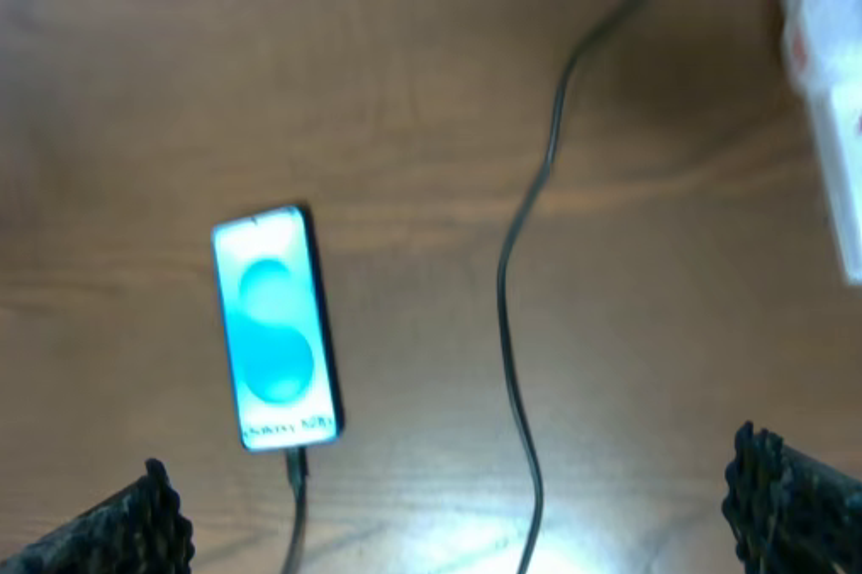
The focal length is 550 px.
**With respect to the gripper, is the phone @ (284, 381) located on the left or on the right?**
Left.

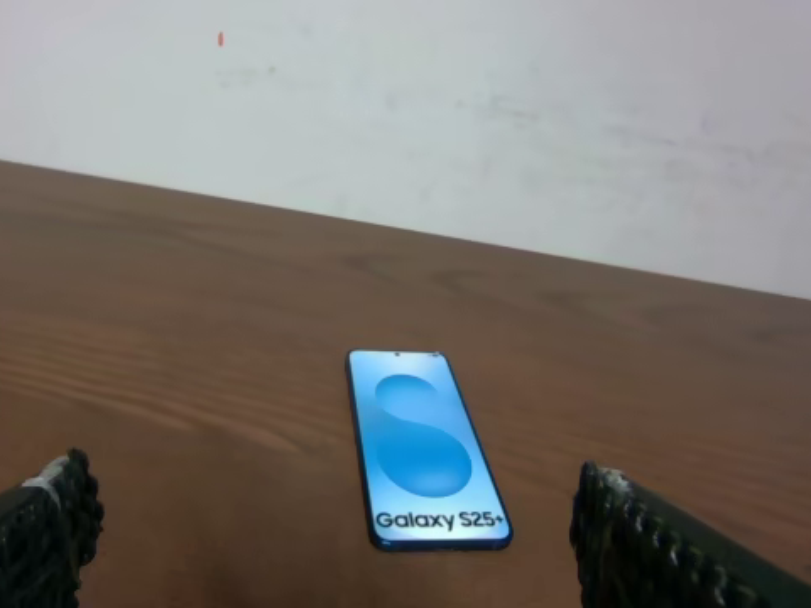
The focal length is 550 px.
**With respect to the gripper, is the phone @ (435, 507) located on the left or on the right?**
Right.

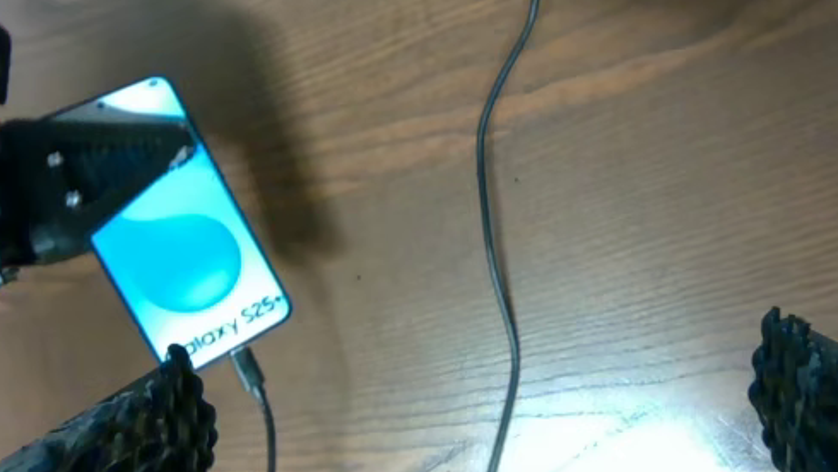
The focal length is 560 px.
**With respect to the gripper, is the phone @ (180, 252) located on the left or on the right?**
Left.

